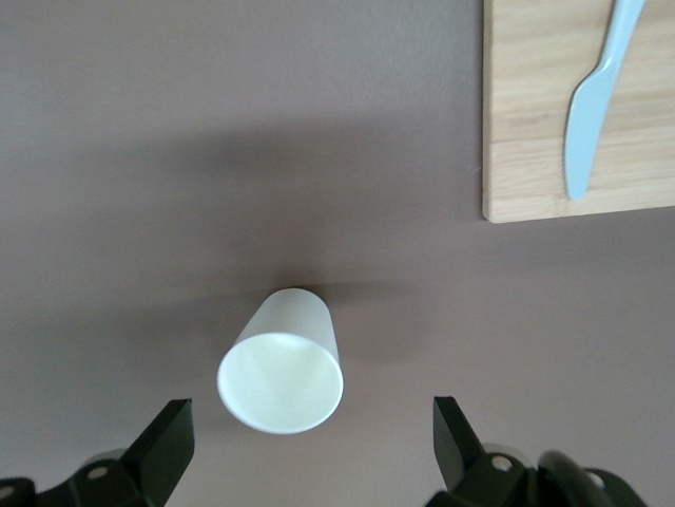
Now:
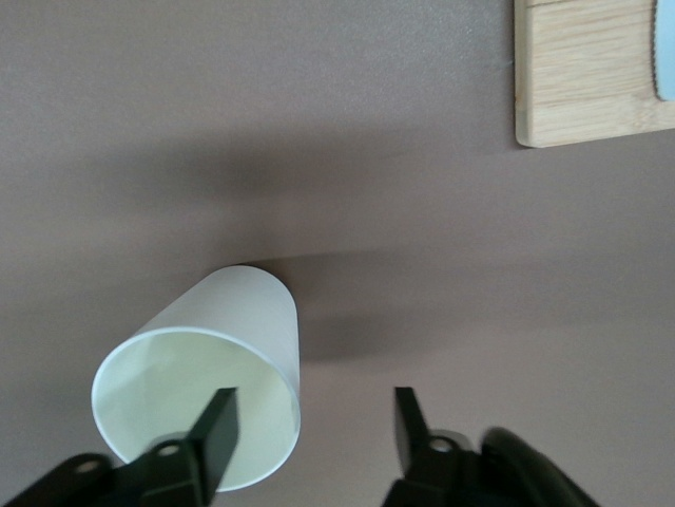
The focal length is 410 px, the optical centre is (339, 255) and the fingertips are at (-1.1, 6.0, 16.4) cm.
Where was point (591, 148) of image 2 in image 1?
[530, 222]
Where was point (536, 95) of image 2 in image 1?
[494, 192]
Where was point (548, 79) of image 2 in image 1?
[502, 183]
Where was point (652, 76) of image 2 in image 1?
[564, 185]
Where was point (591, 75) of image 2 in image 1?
[527, 182]
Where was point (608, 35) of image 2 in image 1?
[537, 160]
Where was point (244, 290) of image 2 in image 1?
[305, 307]
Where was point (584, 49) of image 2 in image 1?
[523, 167]
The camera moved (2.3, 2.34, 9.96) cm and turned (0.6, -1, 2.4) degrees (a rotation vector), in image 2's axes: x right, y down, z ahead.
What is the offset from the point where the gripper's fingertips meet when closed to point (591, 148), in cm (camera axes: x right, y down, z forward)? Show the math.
Same point in image 1: (530, 222)
Lens distortion: small
With the camera's turn undone = (530, 222) rotated by (-0.6, 1, -2.4) degrees = (537, 218)
Shift in y = 218 − 148 = 70 px
Pixels from centre = 218 − 255 = -37 px
Depth = (focal length × move down − pixels from centre × move ahead) / shift = (410 × 2.34 − (-37) × 9.96) / 70 = (959.4 − (-368.52)) / 70 = 1327.92 / 70 = 19.0 cm
Right of the camera = (x − centre x) × depth / focal length = (591 − 339) × 19.0 / 410 = 11.7 cm
Down from the camera = (y − centre y) × depth / focal length = (148 − 255) × 19.0 / 410 = -5.0 cm
Offset = (right, down, depth) − fingertips = (11.7, -5.0, 19.0) − (-1.1, 6.0, 16.4) = (12.8, -11.0, 2.6) cm
Would the fingertips close on that exact spot? no
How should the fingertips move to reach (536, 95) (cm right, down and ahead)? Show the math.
Same point in image 1: (494, 192)
Lens distortion: small
With the camera's turn undone = (494, 192) rotated by (-0.6, 1, -2.4) degrees = (499, 189)
Shift in y = 189 − 95 = 94 px
Pixels from centre = 189 − 255 = -66 px
Depth = (focal length × move down − pixels from centre × move ahead) / shift = (410 × 2.34 − (-66) × 9.96) / 94 = (959.4 − (-657.36)) / 94 = 1616.76 / 94 = 17.2 cm
Right of the camera = (x − centre x) × depth / focal length = (536 − 339) × 17.2 / 410 = 8.3 cm
Down from the camera = (y − centre y) × depth / focal length = (95 − 255) × 17.2 / 410 = -6.7 cm
Offset = (right, down, depth) − fingertips = (8.3, -6.7, 17.2) − (-1.1, 6.0, 16.4) = (9.4, -12.7, 0.8) cm
Would the fingertips close on that exact spot? no
